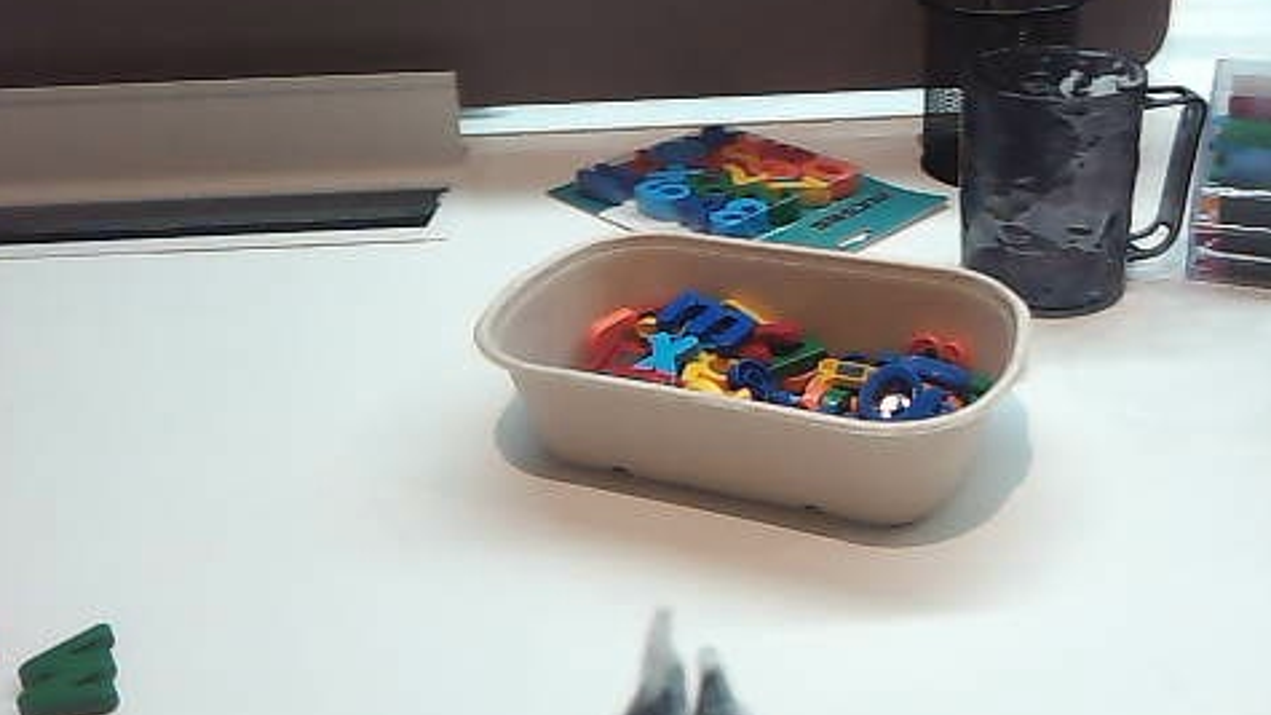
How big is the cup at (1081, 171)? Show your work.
True size ≈ 11.5 cm
Edges: (1075, 310), (1087, 48)
Apparent size = √((1087 − 1075)² + (310 − 48)²) = 262 px
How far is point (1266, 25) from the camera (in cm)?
93.1
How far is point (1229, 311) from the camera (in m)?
0.513
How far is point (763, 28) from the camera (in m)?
0.716
